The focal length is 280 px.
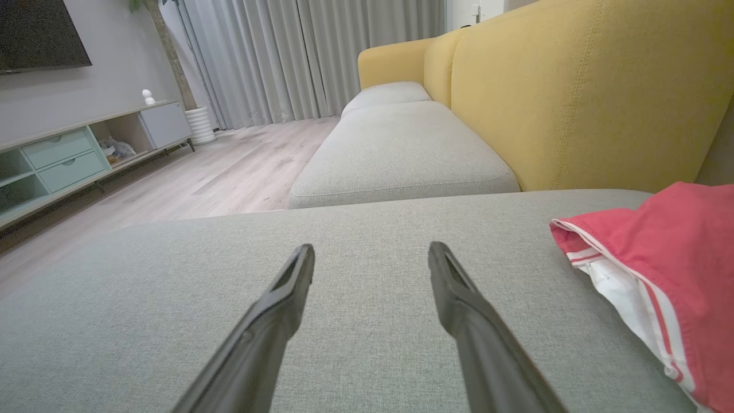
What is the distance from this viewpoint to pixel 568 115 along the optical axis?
499mm

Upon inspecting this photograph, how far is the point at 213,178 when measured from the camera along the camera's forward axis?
6.489 ft

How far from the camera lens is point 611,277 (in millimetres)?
222

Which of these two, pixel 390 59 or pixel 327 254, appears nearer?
pixel 327 254

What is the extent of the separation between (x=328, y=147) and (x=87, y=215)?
1.825 meters

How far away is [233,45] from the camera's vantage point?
3.238m

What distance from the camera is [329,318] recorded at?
265 mm

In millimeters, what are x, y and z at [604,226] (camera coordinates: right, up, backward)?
(220, 3, -257)

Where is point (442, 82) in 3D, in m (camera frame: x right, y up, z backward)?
(0.426, 0.830, -1.584)

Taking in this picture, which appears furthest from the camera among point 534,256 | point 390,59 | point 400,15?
point 400,15

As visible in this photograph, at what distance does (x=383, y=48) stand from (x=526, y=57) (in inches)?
96.82

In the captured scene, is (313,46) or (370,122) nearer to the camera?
(370,122)

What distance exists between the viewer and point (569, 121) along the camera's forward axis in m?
0.501

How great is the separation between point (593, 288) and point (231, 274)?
38.5cm

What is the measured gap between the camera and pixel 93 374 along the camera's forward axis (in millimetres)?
252

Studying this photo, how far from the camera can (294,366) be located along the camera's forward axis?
0.232 metres

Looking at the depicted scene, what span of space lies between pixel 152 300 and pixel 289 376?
0.217m

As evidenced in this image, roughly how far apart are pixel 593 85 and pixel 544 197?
0.714 feet

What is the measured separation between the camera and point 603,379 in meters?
0.192

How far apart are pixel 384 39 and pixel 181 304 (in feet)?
11.918

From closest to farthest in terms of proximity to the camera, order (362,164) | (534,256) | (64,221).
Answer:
(534,256)
(362,164)
(64,221)

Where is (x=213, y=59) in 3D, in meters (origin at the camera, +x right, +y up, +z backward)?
(-1.842, 2.045, -3.319)
